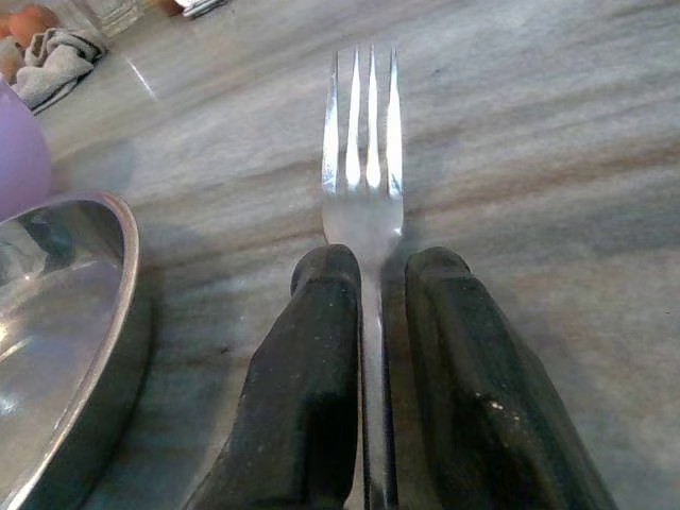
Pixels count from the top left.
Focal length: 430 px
How far does the camera sit from the steel fork at (368, 180)?
Answer: ~143mm
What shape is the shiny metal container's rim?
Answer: The visible part of its rim is curved and rounded.
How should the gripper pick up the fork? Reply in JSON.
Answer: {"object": "fork", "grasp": "close the fingers on both sides of the handle", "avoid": "pressing on the tines"}
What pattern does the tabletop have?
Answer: It has streaky grey and brown bands, like wood grain or stone veining.
What's the camera depth reading for the surface at (412, 226)?
Answer: ~121mm
What's the distance from my viewpoint to the surface at (481, 56)?
Answer: ~158mm
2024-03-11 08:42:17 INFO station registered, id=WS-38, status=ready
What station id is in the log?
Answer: The station id in the log is WS-38.
